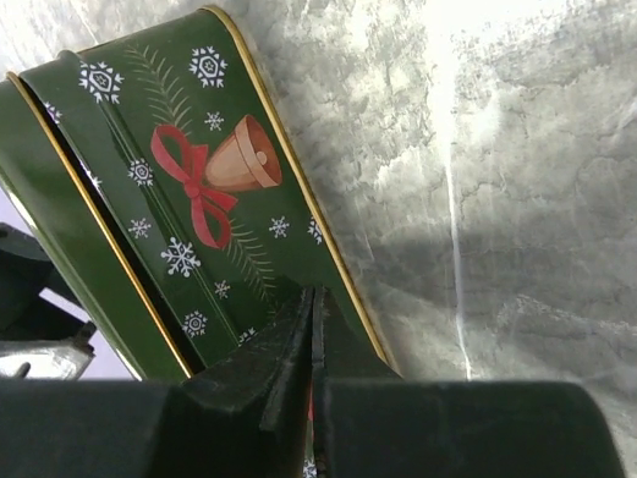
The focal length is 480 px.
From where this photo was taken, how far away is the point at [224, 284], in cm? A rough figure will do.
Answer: 13 centimetres.
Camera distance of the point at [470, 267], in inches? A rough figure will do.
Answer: 4 inches.
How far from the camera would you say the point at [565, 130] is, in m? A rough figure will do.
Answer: 0.08 metres.
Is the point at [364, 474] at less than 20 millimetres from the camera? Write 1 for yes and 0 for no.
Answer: 0
